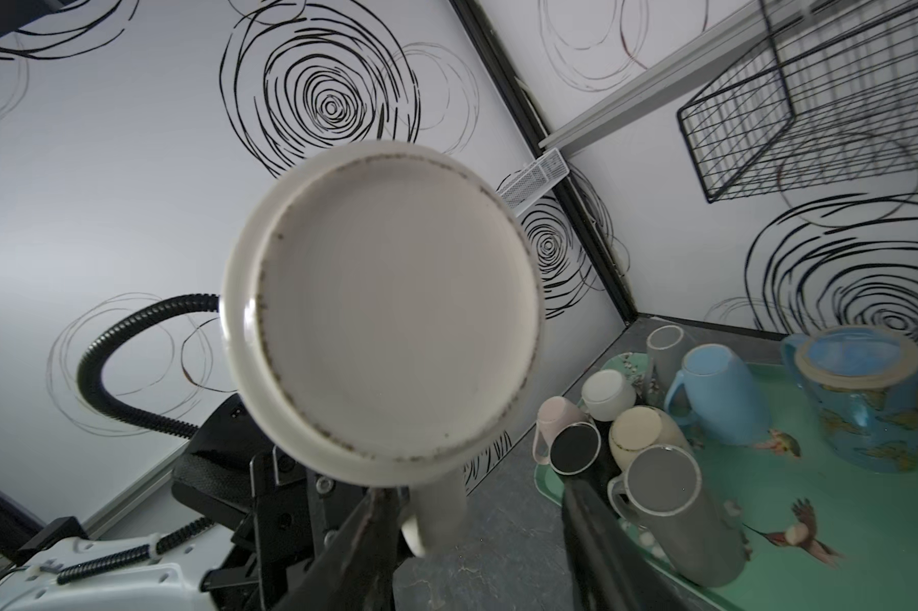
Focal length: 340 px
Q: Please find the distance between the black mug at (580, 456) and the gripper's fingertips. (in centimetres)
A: 40.8 cm
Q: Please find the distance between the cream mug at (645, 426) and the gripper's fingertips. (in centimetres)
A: 40.7 cm
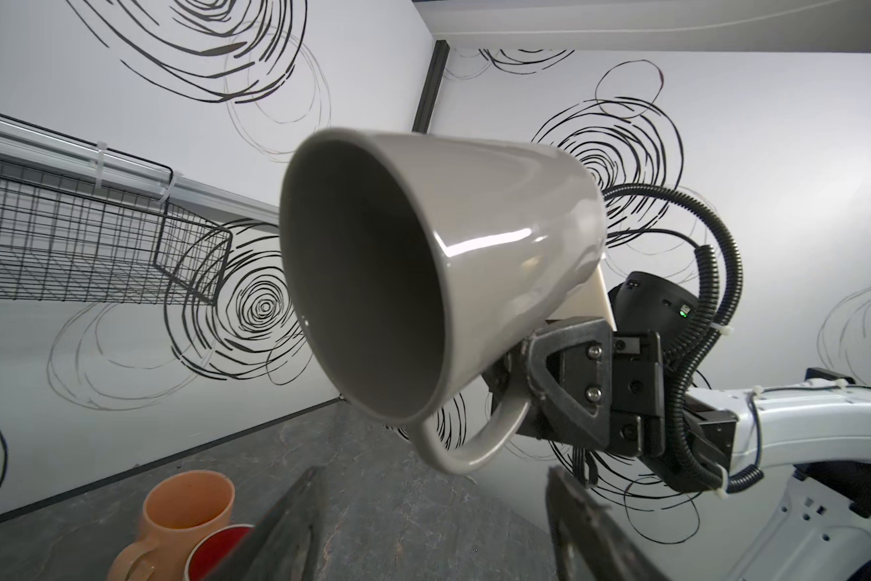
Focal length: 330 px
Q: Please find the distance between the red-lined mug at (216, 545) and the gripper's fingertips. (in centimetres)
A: 42.5 cm
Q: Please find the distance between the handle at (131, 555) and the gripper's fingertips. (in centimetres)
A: 41.6 cm
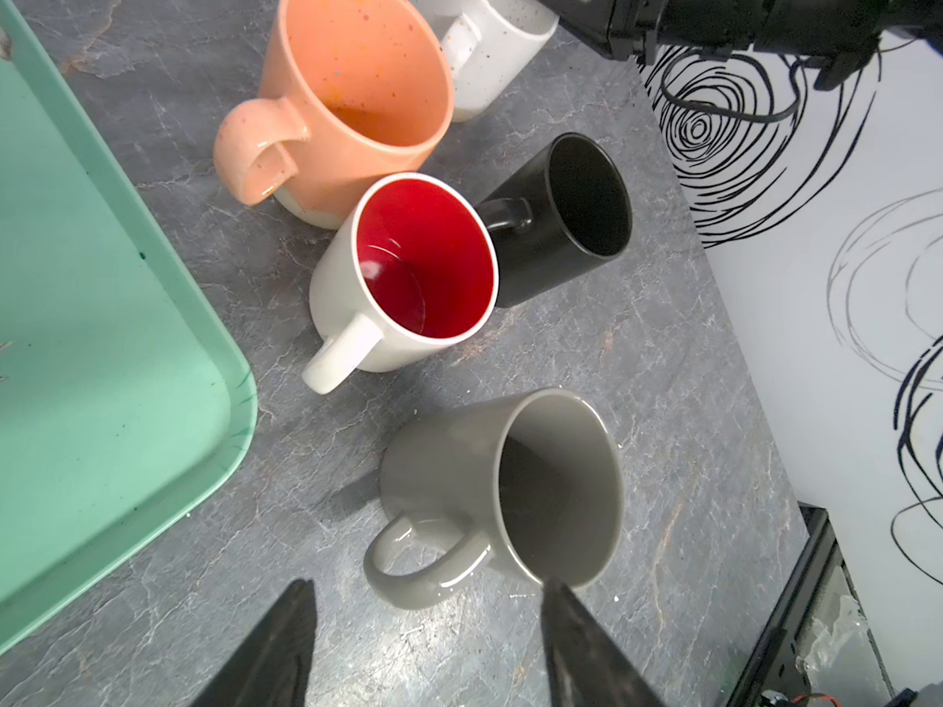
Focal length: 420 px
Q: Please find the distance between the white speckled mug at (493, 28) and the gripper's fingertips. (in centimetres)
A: 29.1 cm
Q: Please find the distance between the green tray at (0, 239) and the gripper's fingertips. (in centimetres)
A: 23.0 cm
